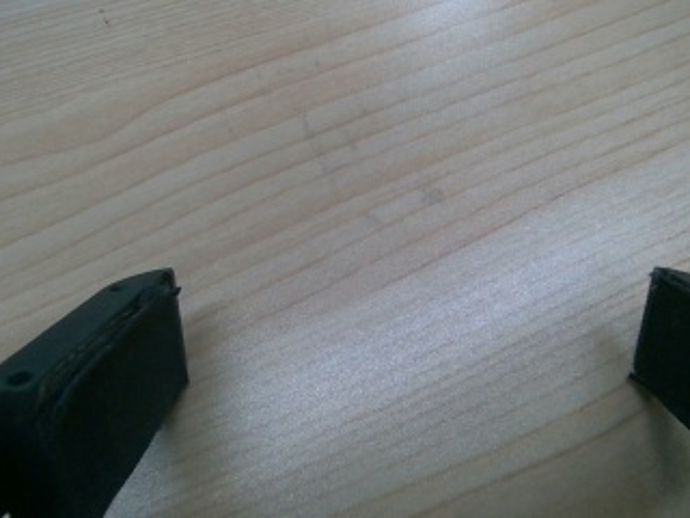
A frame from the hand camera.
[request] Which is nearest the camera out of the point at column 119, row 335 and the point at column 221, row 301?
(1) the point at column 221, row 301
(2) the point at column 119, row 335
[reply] (2) the point at column 119, row 335
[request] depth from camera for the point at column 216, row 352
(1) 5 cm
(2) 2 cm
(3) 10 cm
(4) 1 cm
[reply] (3) 10 cm
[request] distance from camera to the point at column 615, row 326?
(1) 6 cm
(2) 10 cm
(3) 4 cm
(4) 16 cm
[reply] (2) 10 cm
